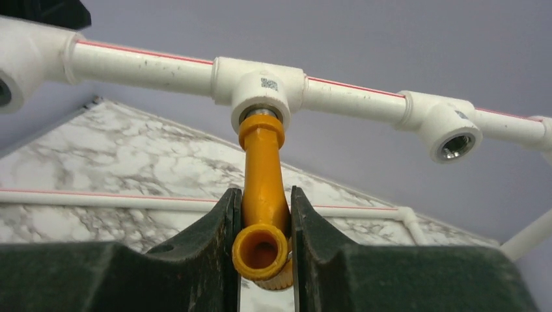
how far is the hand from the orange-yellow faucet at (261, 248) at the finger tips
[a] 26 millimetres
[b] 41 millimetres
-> [b]
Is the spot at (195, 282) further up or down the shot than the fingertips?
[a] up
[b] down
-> [b]
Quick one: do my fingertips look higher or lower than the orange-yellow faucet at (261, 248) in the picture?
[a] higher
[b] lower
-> [a]
